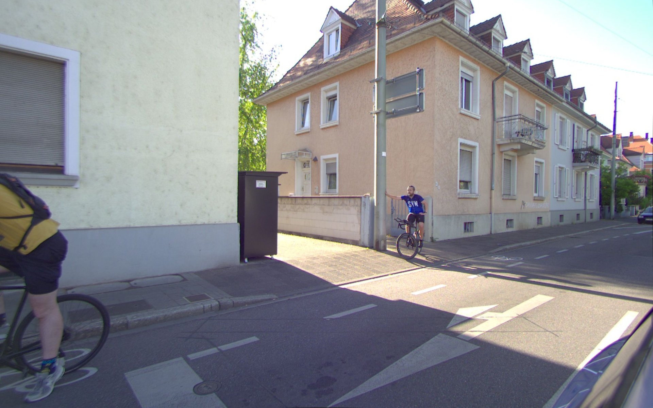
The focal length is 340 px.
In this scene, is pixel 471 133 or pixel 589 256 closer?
pixel 589 256

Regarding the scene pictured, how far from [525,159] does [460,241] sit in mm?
8538

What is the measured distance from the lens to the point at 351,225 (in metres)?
10.5

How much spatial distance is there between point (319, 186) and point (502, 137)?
8.73m

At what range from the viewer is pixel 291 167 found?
19.0m

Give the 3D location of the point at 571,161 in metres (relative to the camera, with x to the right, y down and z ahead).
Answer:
(16.84, -2.49, 22.80)

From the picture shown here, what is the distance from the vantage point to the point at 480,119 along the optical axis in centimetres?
1420

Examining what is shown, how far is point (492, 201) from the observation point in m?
15.1

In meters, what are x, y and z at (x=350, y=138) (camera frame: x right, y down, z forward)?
(1.27, -2.68, 15.35)

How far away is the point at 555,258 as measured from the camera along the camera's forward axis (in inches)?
358

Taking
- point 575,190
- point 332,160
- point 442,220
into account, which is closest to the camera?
point 442,220

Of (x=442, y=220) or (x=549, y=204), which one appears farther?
(x=549, y=204)

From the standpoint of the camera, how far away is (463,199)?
529 inches

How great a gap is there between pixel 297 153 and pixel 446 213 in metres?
7.80

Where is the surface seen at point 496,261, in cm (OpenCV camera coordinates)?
(449, 153, 868)

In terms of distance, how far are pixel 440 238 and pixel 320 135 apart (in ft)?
25.6

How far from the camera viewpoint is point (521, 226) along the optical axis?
1717 cm

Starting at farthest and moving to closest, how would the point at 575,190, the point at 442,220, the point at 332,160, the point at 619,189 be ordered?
the point at 619,189 > the point at 575,190 > the point at 332,160 > the point at 442,220

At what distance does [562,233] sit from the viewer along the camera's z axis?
15.4 meters

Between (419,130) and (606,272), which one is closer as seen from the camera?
(606,272)

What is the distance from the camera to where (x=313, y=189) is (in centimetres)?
1746

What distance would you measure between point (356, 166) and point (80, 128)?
11.1 metres

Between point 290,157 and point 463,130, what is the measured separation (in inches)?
357
